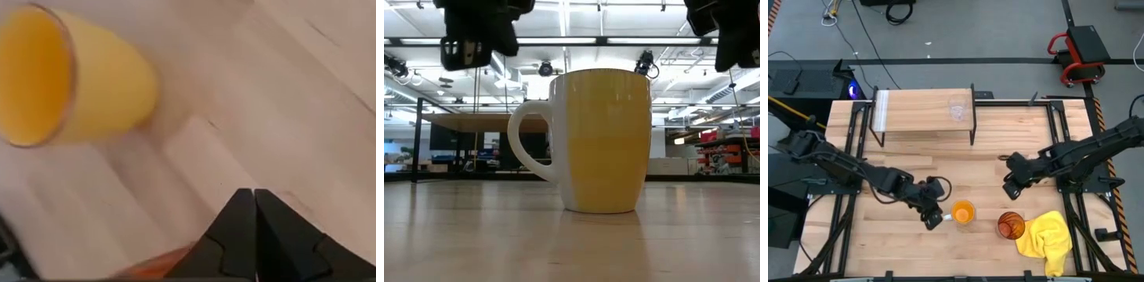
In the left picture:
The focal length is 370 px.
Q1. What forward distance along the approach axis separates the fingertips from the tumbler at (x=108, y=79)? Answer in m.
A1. ~0.134 m.

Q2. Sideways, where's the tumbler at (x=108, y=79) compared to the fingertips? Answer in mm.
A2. Left by 85 mm.

